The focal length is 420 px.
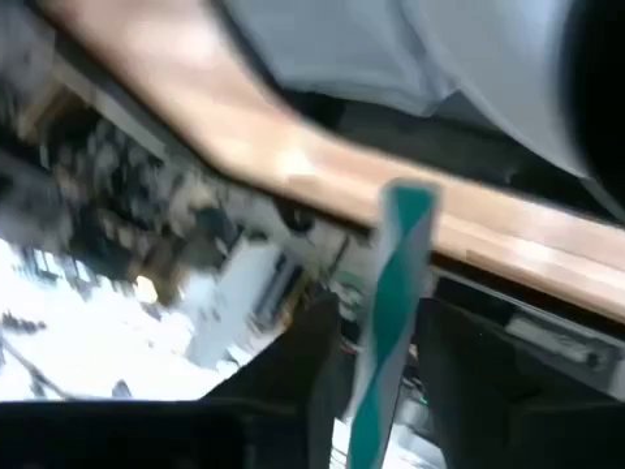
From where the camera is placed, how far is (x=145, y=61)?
40.6 centimetres

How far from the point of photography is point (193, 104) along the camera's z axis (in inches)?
17.78

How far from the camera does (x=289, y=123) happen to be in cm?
37.0

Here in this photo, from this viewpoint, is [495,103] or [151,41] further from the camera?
[151,41]

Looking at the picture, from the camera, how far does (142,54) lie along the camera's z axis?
1.288 ft

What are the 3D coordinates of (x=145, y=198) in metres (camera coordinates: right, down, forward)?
(-1.533, -0.329, 3.984)

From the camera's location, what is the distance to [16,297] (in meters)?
3.72

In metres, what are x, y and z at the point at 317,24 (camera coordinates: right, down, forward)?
(0.002, -0.101, 0.203)

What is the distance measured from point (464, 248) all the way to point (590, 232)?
0.17m

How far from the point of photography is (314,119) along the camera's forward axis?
0.29 metres

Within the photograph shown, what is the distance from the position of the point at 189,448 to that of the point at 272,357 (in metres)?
0.04

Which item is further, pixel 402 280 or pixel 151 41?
pixel 151 41

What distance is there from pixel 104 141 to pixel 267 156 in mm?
3889

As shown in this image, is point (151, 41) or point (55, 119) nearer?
point (151, 41)

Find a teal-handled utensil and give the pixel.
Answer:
(391,287)

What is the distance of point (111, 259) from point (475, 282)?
392.4 centimetres

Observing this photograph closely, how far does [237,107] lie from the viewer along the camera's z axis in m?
0.40

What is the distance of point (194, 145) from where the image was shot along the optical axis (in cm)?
60.4
